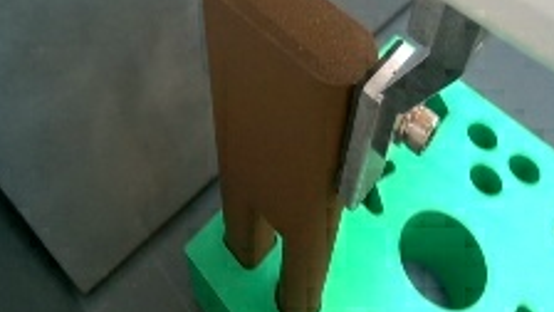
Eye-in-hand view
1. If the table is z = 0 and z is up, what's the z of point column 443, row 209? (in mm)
49 mm
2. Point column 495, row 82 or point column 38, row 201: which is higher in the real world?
point column 38, row 201
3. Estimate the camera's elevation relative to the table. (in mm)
249 mm
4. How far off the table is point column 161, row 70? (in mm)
61 mm
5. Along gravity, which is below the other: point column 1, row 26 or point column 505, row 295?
point column 505, row 295
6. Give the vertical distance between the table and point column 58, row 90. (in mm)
78 mm
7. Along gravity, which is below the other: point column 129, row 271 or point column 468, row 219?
point column 129, row 271
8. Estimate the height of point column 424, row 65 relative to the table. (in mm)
186 mm
